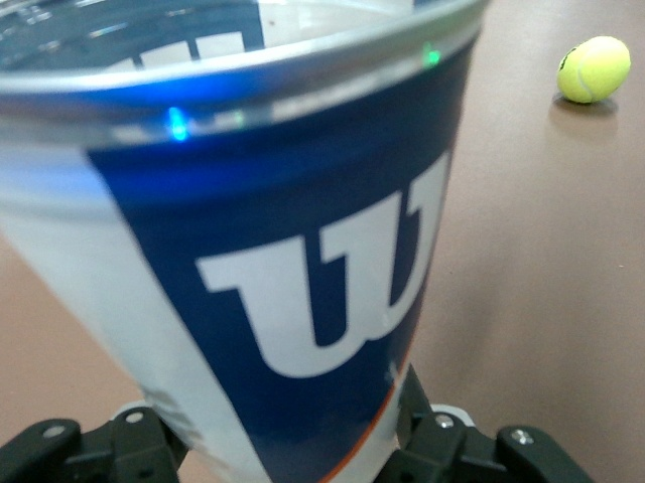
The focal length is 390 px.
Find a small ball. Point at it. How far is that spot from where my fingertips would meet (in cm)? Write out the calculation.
Where the fingertips would meet: pixel (301, 393), depth ≈ 16.4 cm
Small ball: pixel (595, 68), depth ≈ 41.3 cm
Ahead = object depth - fingertip depth = 41.3 - 16.4 = 24.9 cm
Right of the fingertips ≈ 29.8 cm
Down from the fingertips ≈ -25.1 cm
Distance = √(ahead² + right² + down²) = √(24.9² + 29.8² + (-25.1)²) = 46.2 cm
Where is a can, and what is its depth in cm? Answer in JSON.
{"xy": [283, 231], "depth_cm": 6.4}
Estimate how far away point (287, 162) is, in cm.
6.1
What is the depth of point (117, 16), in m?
0.14
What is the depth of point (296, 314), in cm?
7.2
